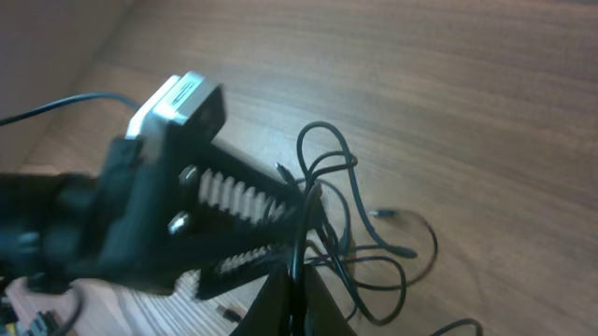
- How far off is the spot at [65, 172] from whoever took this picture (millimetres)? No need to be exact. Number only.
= 662
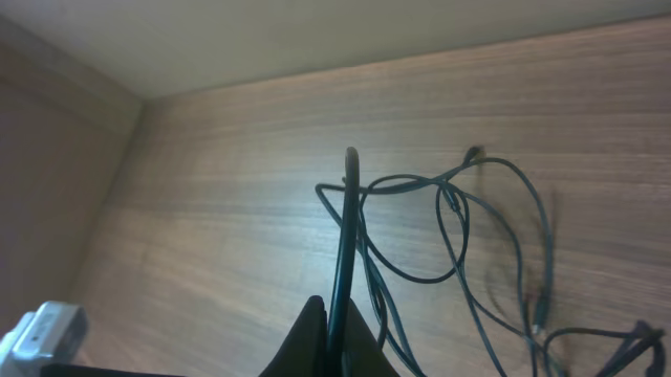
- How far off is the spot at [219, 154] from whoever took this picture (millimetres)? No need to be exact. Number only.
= 609
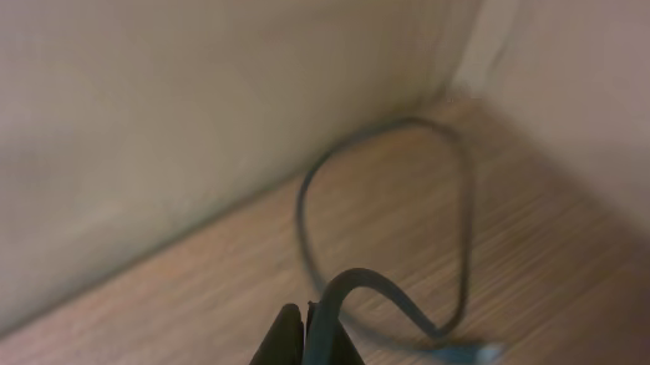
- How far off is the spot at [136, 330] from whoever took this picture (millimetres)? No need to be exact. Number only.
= 260
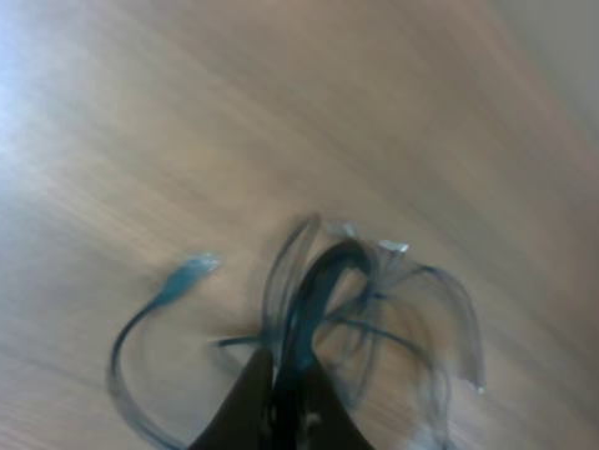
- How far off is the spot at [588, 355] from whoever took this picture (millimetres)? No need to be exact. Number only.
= 482
